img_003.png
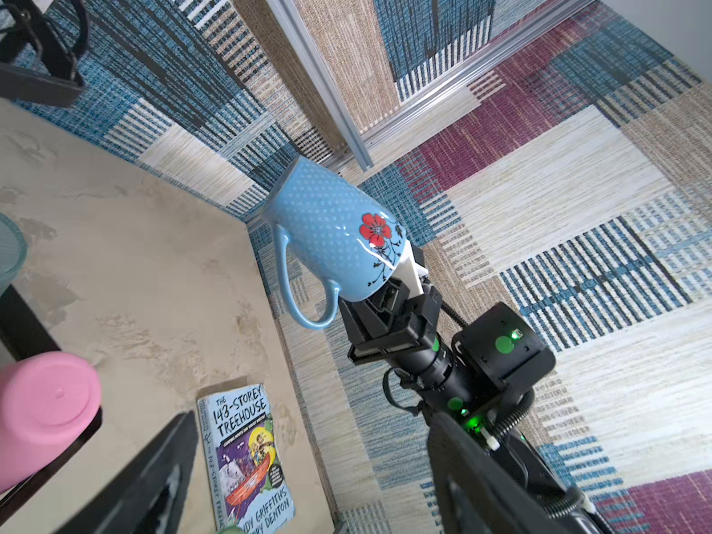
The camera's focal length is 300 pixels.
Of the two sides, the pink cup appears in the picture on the left.
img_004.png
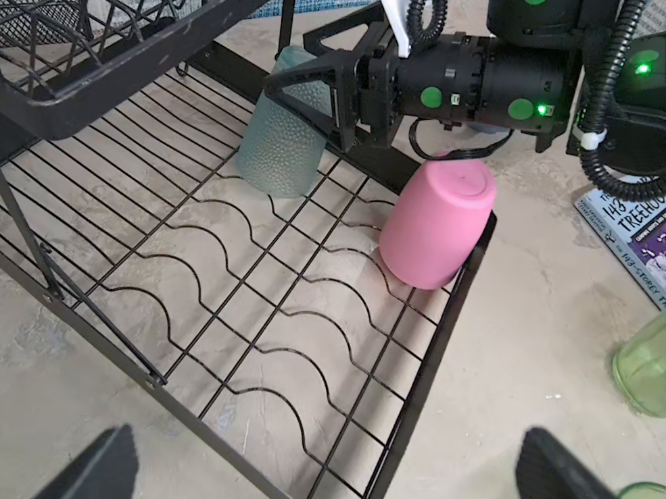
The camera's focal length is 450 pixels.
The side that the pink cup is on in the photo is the right.
